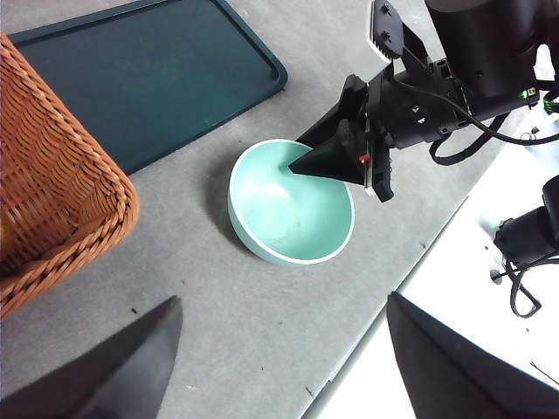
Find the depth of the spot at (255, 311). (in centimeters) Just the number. 34.7
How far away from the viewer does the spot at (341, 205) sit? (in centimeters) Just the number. 37.8
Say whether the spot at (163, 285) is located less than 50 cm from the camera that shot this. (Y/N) Y
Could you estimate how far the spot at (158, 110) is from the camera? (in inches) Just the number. 15.2
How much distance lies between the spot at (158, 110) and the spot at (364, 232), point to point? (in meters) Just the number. 0.248
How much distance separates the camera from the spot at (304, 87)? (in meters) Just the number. 0.494
